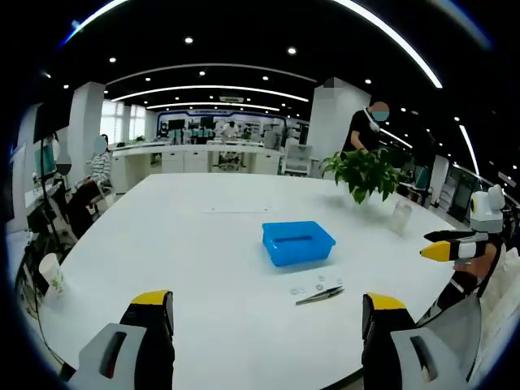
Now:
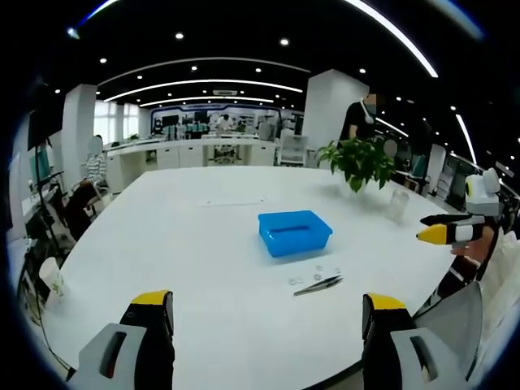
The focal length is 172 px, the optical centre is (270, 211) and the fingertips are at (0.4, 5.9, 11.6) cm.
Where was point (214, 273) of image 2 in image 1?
[216, 280]
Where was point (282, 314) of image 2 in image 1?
[283, 323]
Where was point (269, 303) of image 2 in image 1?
[271, 312]
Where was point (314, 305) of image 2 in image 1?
[315, 314]
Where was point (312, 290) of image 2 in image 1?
[314, 300]
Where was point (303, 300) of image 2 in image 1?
[304, 309]
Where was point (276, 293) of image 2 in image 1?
[278, 301]
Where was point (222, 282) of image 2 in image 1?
[224, 289]
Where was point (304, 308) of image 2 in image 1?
[305, 317]
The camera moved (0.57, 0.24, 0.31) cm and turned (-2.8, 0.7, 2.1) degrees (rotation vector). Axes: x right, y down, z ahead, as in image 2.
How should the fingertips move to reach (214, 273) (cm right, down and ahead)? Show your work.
In image 1: (216, 280)
Lens distortion: small
Without the rotation = (216, 280) rotated by (2.8, -0.7, -2.1) degrees = (217, 273)
Disparity in x = 217 − 214 = 3 px, too small to triangulate
Depth by eye ≈ 32.1 cm
Right of the camera ≈ -11.4 cm
Down from the camera ≈ 12.7 cm
From the fingertips = (right, down, depth) − fingertips = (-11.4, 12.7, 32.1) − (0.4, 5.9, 11.6) = (-11.8, 6.8, 20.5) cm
Would the fingertips close on that exact spot? no
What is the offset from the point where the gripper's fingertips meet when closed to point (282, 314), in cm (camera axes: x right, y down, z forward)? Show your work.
In image 1: (283, 323)
Lens distortion: too large to triangulate
Depth by eye ≈ 25.5 cm
Right of the camera ≈ 2.1 cm
Down from the camera ≈ 17.7 cm
From the fingertips = (right, down, depth) − fingertips = (2.1, 17.7, 25.5) − (0.4, 5.9, 11.6) = (1.7, 11.8, 13.9) cm
Would the fingertips close on that exact spot? no
